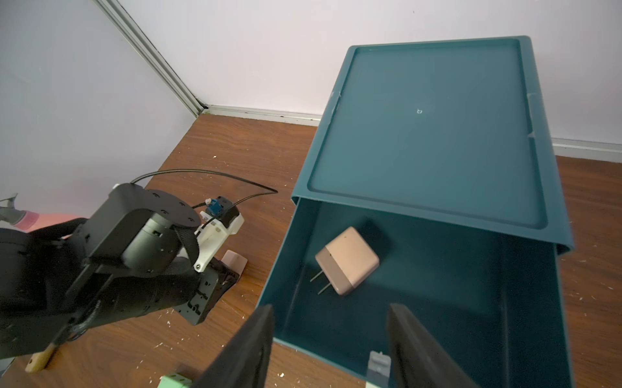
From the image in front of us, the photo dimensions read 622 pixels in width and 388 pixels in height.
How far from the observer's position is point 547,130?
163 mm

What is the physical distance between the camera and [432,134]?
19.1cm

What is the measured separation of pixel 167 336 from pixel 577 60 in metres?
0.739

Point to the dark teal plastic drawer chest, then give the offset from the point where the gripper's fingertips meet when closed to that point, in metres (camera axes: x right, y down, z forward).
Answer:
(437, 134), offset (0.103, -0.100, 0.095)

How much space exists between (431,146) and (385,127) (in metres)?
0.045

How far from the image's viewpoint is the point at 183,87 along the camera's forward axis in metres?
0.663

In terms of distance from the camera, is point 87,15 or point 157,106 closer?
point 87,15

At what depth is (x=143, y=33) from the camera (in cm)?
55.3

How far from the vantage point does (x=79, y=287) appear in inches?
6.76

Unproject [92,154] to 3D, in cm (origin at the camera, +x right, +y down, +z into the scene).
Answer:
(-55.0, -9.3, 52.9)

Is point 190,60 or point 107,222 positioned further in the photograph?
point 190,60

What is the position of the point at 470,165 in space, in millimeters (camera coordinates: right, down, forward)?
(117, -21, 168)

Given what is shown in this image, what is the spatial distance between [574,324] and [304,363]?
0.358 m

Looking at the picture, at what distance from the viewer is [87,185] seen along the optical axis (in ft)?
1.737

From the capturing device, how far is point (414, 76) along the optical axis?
233 mm

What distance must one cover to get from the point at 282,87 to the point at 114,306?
0.475 metres

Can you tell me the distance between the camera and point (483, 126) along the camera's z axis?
0.598 feet

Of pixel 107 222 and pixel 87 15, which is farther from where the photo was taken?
pixel 87 15
